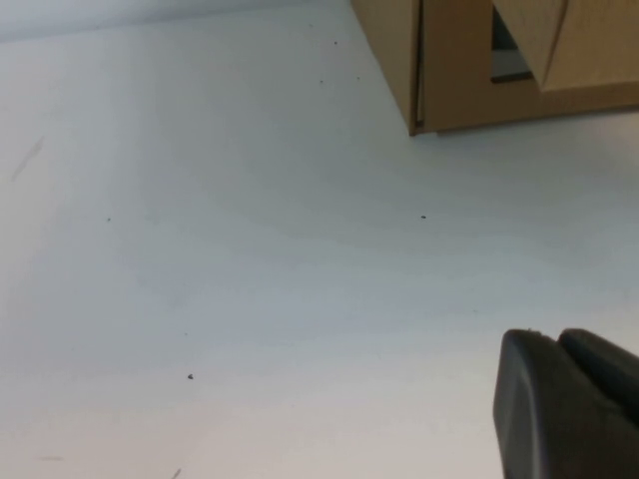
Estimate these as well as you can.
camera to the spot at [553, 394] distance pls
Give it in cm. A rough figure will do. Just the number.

8

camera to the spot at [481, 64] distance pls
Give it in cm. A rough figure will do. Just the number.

41

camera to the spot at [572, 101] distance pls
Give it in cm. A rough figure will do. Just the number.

43

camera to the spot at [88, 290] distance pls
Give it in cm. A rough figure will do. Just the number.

34

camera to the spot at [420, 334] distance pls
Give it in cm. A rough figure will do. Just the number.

30

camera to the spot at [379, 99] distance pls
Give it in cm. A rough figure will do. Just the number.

49

